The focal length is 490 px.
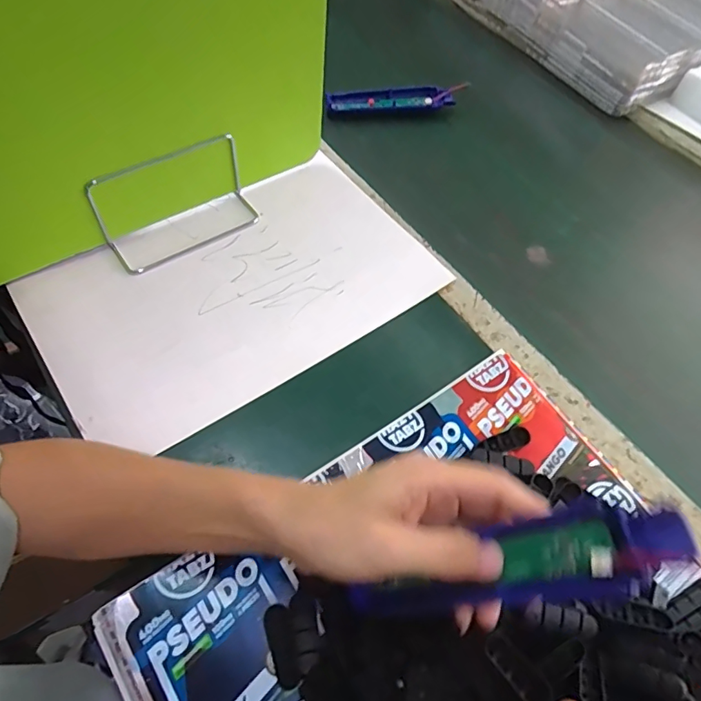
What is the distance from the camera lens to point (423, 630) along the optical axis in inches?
11.86

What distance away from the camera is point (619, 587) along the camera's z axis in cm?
21.8

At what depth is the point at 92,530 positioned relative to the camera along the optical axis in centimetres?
30.3

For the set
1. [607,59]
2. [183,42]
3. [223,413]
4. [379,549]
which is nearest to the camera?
[379,549]

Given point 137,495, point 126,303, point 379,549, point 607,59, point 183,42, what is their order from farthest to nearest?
point 607,59
point 126,303
point 183,42
point 137,495
point 379,549

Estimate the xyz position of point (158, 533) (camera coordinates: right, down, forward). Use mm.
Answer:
(-119, 114, 300)

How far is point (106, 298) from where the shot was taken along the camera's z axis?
0.460 meters

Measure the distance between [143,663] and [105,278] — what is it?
0.335m

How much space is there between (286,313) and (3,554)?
0.283 m

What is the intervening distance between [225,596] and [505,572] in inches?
7.38

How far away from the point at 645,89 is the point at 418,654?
2.469 ft

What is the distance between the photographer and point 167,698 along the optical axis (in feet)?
0.959

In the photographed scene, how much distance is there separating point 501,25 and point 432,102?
0.919 ft

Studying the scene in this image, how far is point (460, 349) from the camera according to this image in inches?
19.04

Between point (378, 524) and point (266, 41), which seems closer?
point (378, 524)

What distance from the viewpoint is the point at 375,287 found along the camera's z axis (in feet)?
1.649

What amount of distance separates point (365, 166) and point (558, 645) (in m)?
0.620

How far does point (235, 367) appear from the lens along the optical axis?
0.433 metres

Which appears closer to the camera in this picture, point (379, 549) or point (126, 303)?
point (379, 549)

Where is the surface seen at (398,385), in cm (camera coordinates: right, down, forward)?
(4.7, 3.5, 48.1)

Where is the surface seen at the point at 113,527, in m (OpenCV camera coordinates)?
(-0.148, 0.111, 0.301)

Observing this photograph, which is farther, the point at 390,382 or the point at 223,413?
the point at 390,382

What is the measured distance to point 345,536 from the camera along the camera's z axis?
9.79 inches
